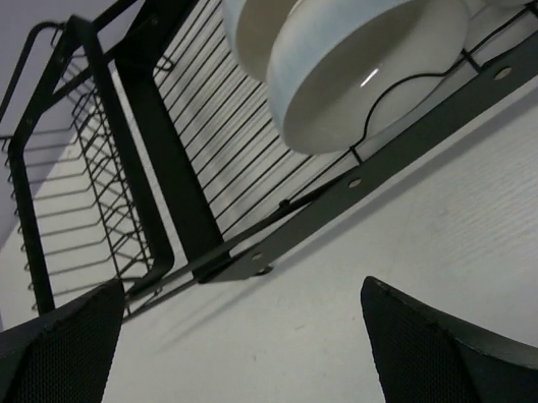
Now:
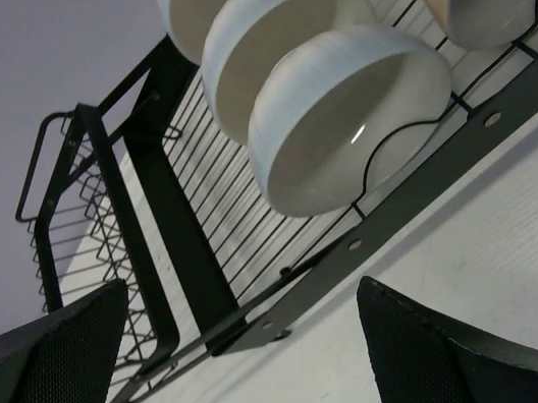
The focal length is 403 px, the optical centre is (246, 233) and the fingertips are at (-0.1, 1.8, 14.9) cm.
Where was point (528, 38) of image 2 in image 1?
out of view
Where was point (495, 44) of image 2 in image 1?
[513, 3]
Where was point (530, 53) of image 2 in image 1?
out of view
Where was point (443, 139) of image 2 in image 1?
[448, 93]
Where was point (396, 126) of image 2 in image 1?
[405, 75]
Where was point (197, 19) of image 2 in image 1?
out of view
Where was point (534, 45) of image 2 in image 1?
out of view
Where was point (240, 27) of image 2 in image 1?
out of view
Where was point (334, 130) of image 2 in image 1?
[346, 72]
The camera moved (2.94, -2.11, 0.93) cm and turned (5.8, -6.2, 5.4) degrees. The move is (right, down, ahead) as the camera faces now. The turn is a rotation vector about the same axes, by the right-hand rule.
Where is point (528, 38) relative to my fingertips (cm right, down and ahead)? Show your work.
Same point in image 1: out of view, so can't triangulate
Estimated depth ≈ 21.4 cm
Right of the camera ≈ 15.2 cm
Down from the camera ≈ -10.6 cm
From the fingertips = (right, down, depth) - fingertips = (15.2, -10.6, 21.4) - (-0.1, 1.8, 14.9) = (15.3, -12.4, 6.5) cm
Between the fingers? no
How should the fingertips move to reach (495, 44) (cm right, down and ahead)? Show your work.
Same point in image 1: (513, 3)
Lens distortion: small
Without the rotation = (513, 3) rotated by (-5.8, 6.2, -5.4) degrees = (541, 13)
Parallax in x = 541 - 495 = 46 px
Pixels from centre = 541 - 246 = 295 px
Depth = (focal length · move right - pixels from centre · move ahead) / parallax = (403 · 2.94 - 295 · 0.93) / 46 = (1184.82 - 274.35) / 46 = 910.47 / 46 = 19.8 cm
Right of the camera ≈ 12.5 cm
Down from the camera ≈ -9.4 cm
From the fingertips = (right, down, depth) - fingertips = (12.5, -9.4, 19.8) - (-0.1, 1.8, 14.9) = (12.6, -11.2, 4.9) cm
Between the fingers? no
